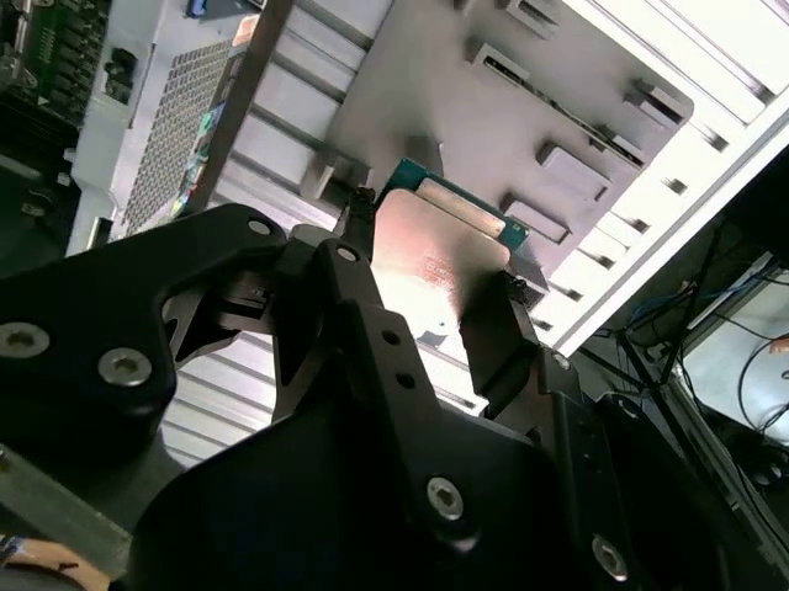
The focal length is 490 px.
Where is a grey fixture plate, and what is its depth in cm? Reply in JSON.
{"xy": [417, 86], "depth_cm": 33.9}
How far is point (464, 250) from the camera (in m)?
0.144
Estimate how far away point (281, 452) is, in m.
0.066
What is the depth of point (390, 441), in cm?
6.7
